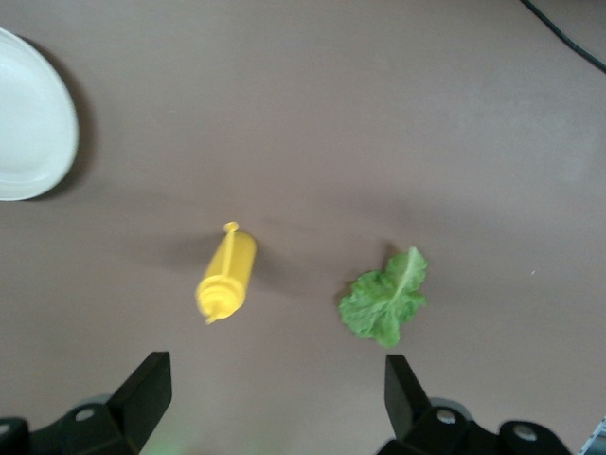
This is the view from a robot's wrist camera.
| the leaf at (383, 300) width (real) | 10 centimetres |
| the leaf at (383, 300) depth | 52 centimetres |
| distance from camera to the yellow squeeze bottle at (222, 288) | 37 centimetres |
